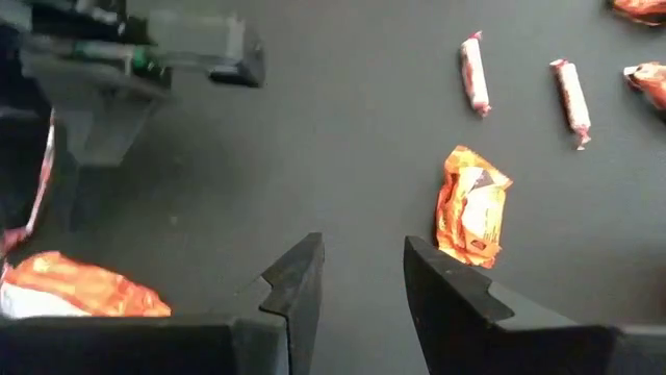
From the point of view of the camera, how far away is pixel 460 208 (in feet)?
0.717

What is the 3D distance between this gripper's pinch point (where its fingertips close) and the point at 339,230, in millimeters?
110

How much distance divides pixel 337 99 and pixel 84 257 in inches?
7.44

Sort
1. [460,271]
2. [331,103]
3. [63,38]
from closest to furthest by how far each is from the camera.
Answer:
[460,271] < [63,38] < [331,103]

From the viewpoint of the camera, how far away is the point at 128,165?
20.8 cm

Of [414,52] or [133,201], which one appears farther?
[414,52]

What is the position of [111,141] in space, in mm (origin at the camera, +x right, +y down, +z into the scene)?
(-101, -22, 152)

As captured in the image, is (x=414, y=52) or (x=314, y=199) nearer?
(x=314, y=199)

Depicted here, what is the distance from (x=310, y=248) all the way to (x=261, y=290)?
0.97 inches

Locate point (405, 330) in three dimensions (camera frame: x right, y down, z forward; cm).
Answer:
(4.2, 8.5, 20.4)

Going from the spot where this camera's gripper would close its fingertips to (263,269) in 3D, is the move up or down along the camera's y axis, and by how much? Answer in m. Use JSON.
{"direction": "down", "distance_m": 0.029}

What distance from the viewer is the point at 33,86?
0.531 ft

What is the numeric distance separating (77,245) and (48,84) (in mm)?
100

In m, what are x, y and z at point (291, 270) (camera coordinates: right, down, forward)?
(-0.010, 0.018, 0.078)

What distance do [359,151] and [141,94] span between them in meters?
0.141

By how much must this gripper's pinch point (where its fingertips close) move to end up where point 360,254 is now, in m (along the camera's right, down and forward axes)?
(0.006, 0.022, 0.106)

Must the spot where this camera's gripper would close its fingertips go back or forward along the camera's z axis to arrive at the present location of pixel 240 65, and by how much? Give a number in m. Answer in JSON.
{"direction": "forward", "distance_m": 0.018}

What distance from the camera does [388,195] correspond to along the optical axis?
234 mm

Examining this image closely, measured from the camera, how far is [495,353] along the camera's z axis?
5.5 centimetres

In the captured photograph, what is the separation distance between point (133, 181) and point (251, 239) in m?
0.080

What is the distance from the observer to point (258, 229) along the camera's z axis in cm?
20.9

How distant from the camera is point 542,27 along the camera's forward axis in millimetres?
330

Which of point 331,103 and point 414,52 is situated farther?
point 414,52

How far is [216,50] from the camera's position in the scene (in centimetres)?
12.1

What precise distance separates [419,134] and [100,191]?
216 millimetres

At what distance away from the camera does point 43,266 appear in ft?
0.533

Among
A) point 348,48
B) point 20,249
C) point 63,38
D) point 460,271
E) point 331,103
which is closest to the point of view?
point 460,271
